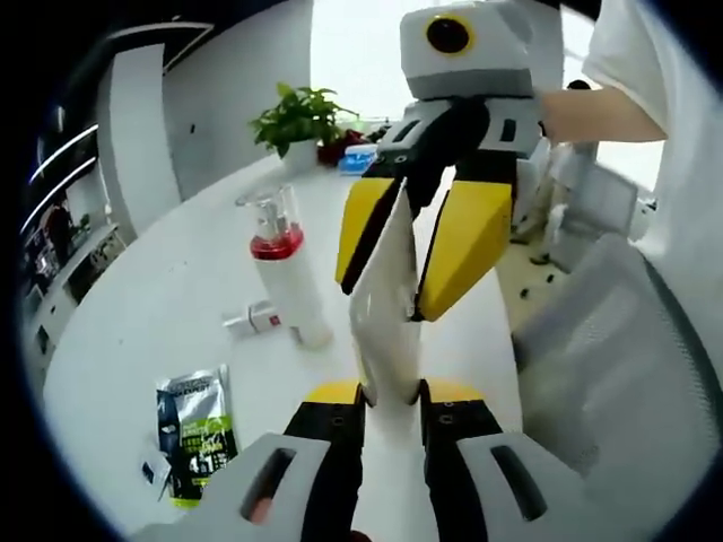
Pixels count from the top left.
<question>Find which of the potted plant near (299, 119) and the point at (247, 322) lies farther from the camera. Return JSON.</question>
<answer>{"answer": "potted plant near (299, 119)"}</answer>
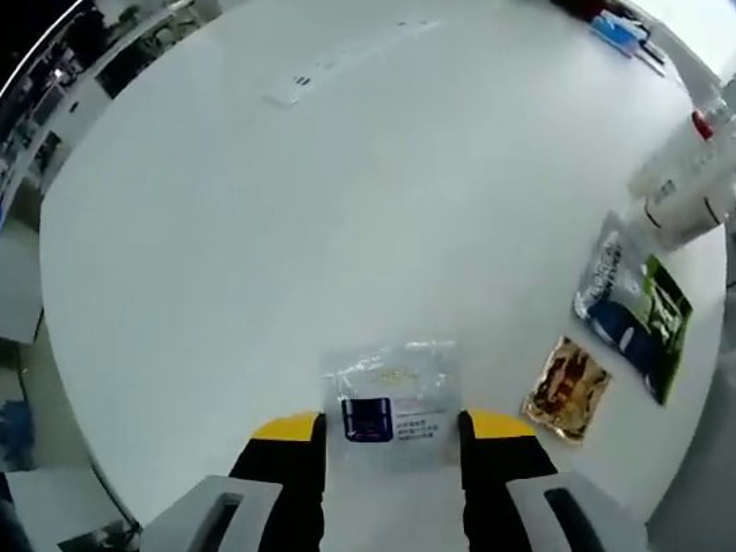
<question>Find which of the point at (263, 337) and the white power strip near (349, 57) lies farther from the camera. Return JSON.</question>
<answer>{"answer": "white power strip near (349, 57)"}</answer>
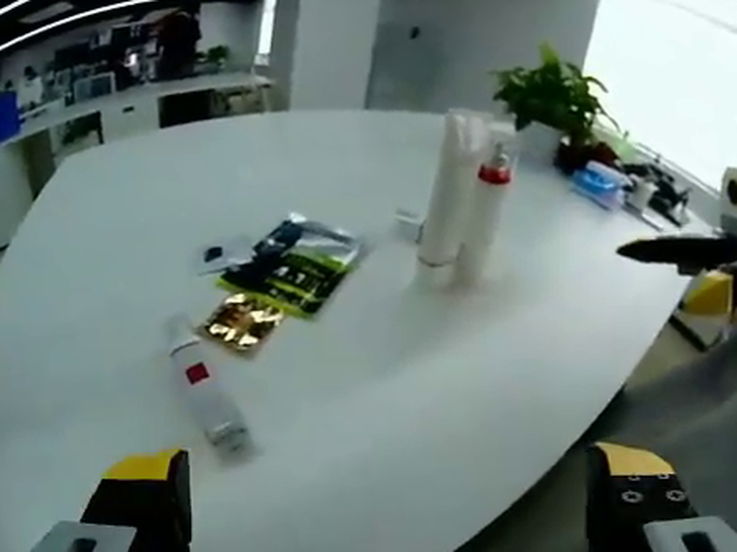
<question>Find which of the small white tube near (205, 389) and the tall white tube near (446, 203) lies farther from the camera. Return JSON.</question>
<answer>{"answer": "tall white tube"}</answer>
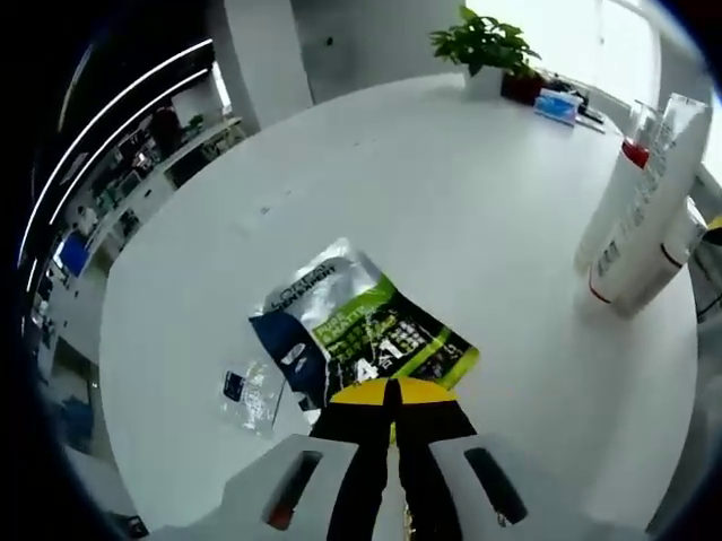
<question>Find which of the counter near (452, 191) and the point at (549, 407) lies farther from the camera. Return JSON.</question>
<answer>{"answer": "counter near (452, 191)"}</answer>
